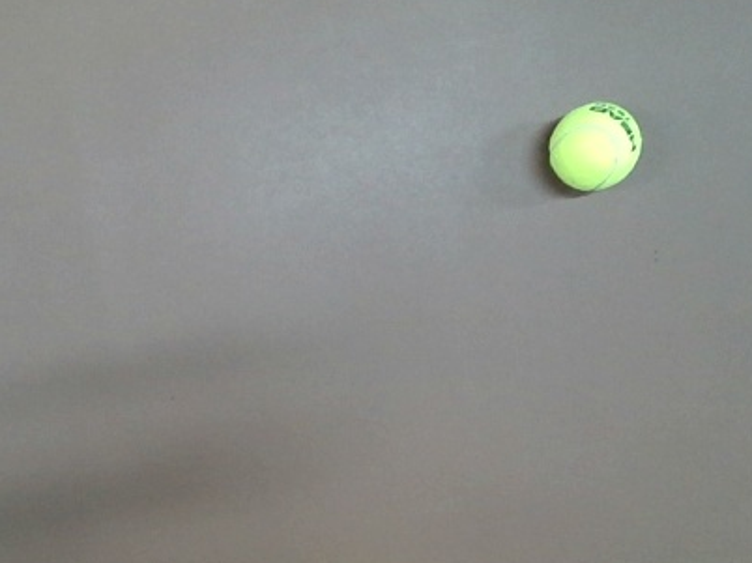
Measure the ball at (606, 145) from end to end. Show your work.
Physical size ≈ 6.6 cm
Opposite edges: (549, 145), (640, 145)
Size in the image = 640 − 549 = 91 px
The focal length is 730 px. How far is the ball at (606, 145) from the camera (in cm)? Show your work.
Depth = focal length × physical size ÷ size in the image = 730 × 6.6 ÷ 91 = 52.9 cm
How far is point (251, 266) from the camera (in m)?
0.617
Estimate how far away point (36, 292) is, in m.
0.620
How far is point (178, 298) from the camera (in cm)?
62.1
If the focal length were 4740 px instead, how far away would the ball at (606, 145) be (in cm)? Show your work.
Depth = focal length × physical size ÷ size in the image = 4740 × 6.6 ÷ 91 = 343.8 cm
